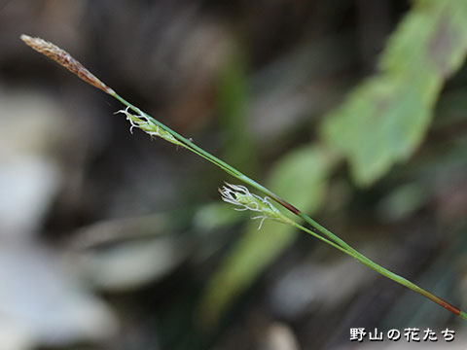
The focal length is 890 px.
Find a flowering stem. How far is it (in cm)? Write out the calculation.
Position in the image: (301, 215)
Edge pixels: (114, 95), (464, 317)
Span in pixels = sqrt((464 - 114)^2 + (317 - 95)^2) = 414 px
Real span ≈ 5.2 cm
Depth = focal length * real span / span in pixels = 890 * 5.2 / 414 = 11.2 cm
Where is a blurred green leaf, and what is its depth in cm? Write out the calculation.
Position in the image: (272, 235)
Edge pixels: (204, 321), (321, 150)
Span in pixels = sqrt((321 - 204)^2 + (321 - 150)^2) = 207 px
Real span ≈ 4.5 cm
Depth = focal length * real span / span in pixels = 890 * 4.5 / 207 = 19.3 cm
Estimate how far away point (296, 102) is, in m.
0.26
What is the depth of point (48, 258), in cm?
23.4
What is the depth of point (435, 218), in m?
0.21
